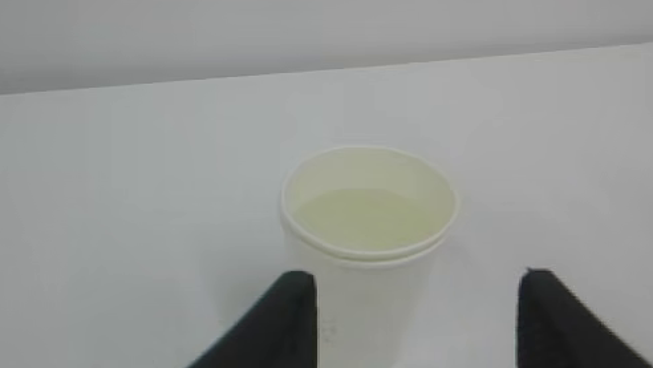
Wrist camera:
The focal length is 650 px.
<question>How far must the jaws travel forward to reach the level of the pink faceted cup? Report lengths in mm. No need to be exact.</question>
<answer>I can't find the pink faceted cup in this picture.</answer>
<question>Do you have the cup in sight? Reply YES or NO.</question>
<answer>YES.</answer>
